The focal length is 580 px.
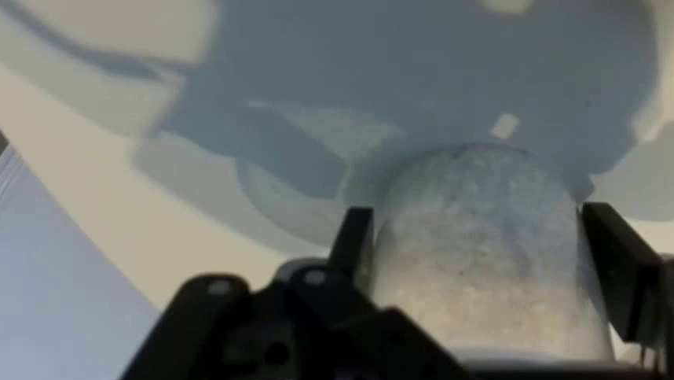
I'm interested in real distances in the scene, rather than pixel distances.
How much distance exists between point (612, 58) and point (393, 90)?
0.174 ft

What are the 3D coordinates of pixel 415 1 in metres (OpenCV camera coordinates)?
(0.018, -0.042, 0.127)

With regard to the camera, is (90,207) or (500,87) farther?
(90,207)

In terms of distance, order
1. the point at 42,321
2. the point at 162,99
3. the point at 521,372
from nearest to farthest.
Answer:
the point at 521,372 < the point at 162,99 < the point at 42,321

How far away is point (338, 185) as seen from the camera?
0.182 m

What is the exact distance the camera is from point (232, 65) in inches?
5.91

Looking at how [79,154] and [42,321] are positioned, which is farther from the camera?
[42,321]

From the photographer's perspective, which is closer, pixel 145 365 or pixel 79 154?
pixel 145 365

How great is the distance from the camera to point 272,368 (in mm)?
118

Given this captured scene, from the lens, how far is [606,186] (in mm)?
165

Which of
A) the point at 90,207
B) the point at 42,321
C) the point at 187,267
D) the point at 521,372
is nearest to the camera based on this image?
the point at 521,372

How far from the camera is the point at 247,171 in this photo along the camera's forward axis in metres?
0.183

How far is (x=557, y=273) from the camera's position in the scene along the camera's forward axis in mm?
137

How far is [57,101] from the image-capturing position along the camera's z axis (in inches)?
6.68

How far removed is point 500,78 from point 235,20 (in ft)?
0.218

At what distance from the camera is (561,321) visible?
13.0 cm

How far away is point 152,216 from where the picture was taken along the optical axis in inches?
8.34

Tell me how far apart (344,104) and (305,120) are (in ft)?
0.044

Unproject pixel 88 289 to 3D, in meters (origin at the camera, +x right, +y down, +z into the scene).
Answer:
(-0.469, 0.186, 1.123)

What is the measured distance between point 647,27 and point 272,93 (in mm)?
93

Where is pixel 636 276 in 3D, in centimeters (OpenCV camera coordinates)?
(7.0, 2.0, 13.2)

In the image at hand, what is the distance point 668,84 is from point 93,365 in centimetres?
113.2

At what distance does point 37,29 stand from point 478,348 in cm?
13.4
